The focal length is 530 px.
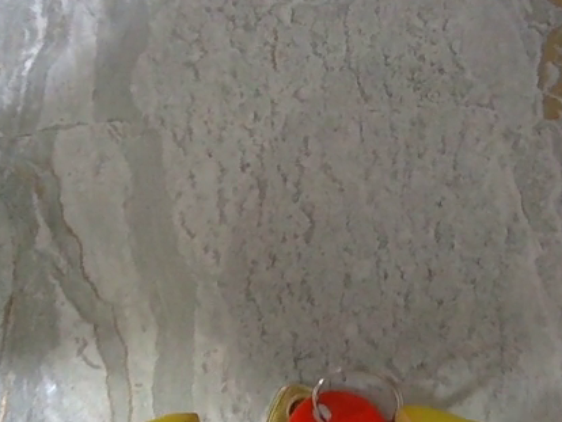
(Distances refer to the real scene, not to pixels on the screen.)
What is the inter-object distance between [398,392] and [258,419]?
31mm

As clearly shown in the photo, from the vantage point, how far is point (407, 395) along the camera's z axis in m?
0.107

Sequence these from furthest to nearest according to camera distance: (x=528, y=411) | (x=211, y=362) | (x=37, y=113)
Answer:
(x=37, y=113)
(x=211, y=362)
(x=528, y=411)

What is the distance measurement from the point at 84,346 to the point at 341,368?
65 mm

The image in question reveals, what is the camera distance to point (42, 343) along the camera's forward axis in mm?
135

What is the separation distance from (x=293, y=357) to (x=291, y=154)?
47 mm

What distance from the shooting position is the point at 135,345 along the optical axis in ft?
0.417

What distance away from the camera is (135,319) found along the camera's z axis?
5.06 inches

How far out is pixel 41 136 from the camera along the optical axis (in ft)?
0.488

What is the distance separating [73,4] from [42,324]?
9.0cm

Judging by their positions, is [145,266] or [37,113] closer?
[145,266]

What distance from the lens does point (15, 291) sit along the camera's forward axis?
0.141 meters

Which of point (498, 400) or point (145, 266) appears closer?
point (498, 400)

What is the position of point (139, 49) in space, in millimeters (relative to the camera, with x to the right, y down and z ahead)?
(-38, -43, 145)

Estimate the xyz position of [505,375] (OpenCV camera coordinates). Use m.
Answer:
(0.045, 0.033, 0.102)

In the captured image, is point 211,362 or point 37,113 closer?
point 211,362

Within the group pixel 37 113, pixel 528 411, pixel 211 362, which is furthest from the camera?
pixel 37 113

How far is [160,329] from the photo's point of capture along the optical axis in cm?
12.6

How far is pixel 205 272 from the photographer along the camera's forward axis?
126mm

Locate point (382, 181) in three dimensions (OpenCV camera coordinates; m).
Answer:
(0.023, -0.007, 0.118)

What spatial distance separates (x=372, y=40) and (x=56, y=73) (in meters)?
0.088

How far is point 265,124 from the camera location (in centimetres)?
12.9

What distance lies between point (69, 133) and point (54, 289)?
42 millimetres
